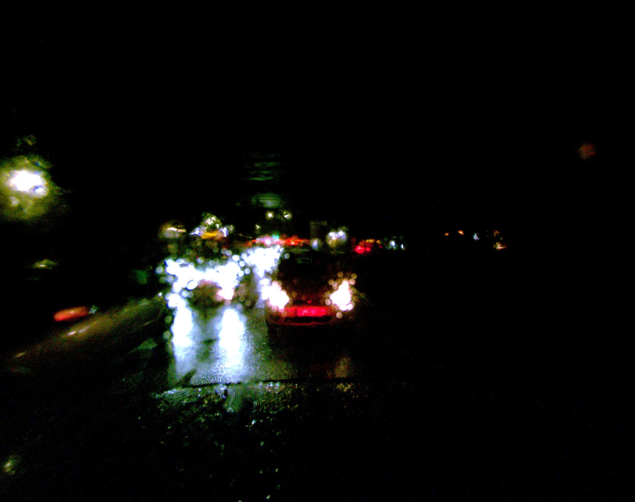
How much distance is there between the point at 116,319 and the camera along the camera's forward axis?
10.2 feet

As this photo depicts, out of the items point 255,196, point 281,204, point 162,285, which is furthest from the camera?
point 281,204

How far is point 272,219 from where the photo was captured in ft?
259

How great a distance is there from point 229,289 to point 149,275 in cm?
406

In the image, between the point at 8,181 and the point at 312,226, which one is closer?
the point at 8,181

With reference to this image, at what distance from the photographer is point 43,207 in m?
11.2

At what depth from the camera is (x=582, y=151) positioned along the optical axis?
291cm

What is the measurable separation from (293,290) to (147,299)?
237 cm

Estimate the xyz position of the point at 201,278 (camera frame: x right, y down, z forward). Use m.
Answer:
(-3.66, 0.84, 7.97)

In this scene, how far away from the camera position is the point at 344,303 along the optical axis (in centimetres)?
490

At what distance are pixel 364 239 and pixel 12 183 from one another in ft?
222

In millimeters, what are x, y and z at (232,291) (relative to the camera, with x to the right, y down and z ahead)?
(-2803, 1310, 8409)

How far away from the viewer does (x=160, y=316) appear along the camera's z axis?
13.4 ft

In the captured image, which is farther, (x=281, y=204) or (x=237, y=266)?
(x=281, y=204)

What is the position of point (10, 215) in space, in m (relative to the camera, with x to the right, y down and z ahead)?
(-12.32, -1.41, 9.90)

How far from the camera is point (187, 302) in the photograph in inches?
307

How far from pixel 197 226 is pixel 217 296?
74323mm

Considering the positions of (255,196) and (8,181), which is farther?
(255,196)

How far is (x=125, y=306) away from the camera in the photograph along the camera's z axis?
332 cm

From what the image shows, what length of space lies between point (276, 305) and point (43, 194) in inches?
546

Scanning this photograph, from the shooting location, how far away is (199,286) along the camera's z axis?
26.2ft

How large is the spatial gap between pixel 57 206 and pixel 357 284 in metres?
14.6

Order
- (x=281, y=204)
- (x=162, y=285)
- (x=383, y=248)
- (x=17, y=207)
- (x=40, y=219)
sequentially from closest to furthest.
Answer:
(x=162, y=285) < (x=17, y=207) < (x=40, y=219) < (x=281, y=204) < (x=383, y=248)
